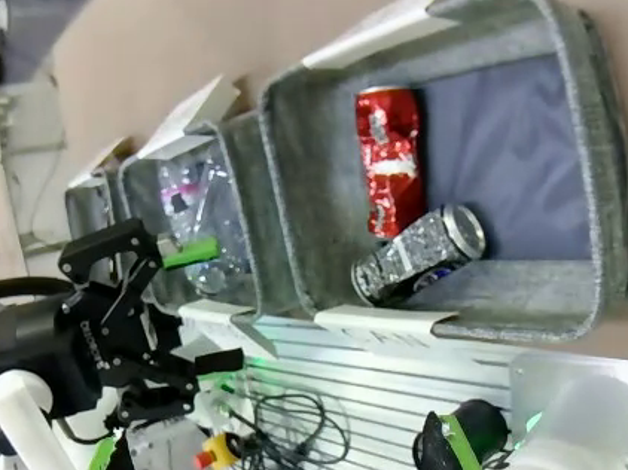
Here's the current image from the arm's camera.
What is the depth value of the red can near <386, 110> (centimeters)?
42 centimeters.
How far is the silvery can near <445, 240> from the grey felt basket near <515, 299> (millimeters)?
75 millimeters.
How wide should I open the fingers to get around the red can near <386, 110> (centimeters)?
5 centimeters.
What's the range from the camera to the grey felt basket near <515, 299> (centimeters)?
40 centimeters.
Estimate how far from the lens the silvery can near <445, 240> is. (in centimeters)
41 centimeters.
